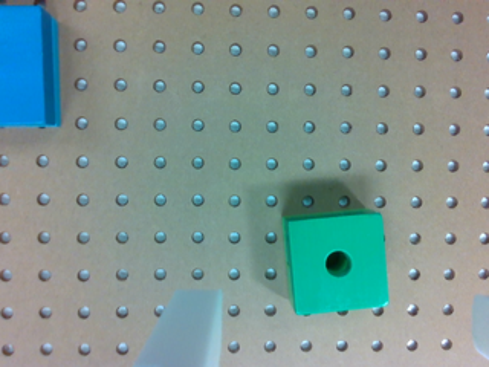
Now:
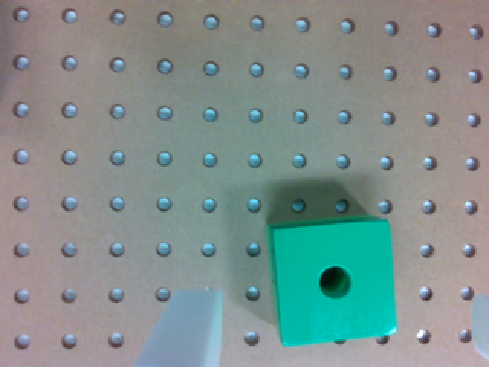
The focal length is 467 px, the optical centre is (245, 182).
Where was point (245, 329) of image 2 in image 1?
[264, 303]
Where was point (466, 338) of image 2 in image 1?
[448, 311]
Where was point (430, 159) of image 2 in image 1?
[417, 162]
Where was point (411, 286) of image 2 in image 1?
[402, 268]
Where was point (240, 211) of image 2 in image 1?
[260, 206]
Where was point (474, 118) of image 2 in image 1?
[454, 127]
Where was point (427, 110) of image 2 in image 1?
[414, 122]
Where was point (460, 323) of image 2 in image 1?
[443, 299]
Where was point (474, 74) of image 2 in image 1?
[455, 90]
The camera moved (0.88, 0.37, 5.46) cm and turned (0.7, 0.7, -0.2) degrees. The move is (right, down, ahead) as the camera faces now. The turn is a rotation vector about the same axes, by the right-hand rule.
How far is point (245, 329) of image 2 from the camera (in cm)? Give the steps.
Match in image 1: (264, 303)
Lens distortion: small
With the camera's turn undone = (264, 303) rotated by (-0.7, -0.7, 0.2) degrees = (258, 309)
Shift in y = 309 − 329 = -20 px
Pixels from centre = 309 − 182 = 127 px
Depth = (focal length × move down − pixels from centre × move ahead) / shift = (467 × 0.37 − 127 × 5.46) / (-20) = (172.79 − 693.42) / (-20) = -520.63 / (-20) = 26.0 cm
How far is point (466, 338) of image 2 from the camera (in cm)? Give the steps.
Match in image 1: (448, 311)
Lens distortion: small
With the camera's turn undone = (448, 311) rotated by (-0.7, -0.7, 0.2) degrees = (441, 317)
Shift in x = 441 − 466 = -25 px
Pixels from centre = 441 − 245 = 196 px
Depth = (focal length × move right − pixels from centre × move ahead) / shift = (467 × 0.88 − 196 × 5.46) / (-25) = (410.96 − 1070.16) / (-25) = -659.2 / (-25) = 26.4 cm
